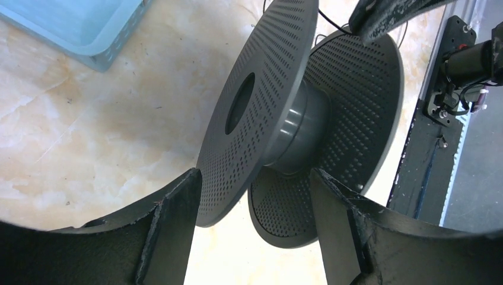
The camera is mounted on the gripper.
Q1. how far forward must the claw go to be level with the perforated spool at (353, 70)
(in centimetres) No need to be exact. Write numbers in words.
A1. Eight centimetres

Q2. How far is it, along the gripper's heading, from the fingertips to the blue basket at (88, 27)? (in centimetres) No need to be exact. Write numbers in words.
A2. Seventeen centimetres

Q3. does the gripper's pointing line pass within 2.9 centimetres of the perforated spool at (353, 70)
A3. No

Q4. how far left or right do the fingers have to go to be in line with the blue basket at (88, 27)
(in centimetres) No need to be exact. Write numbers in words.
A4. Seventeen centimetres to the left

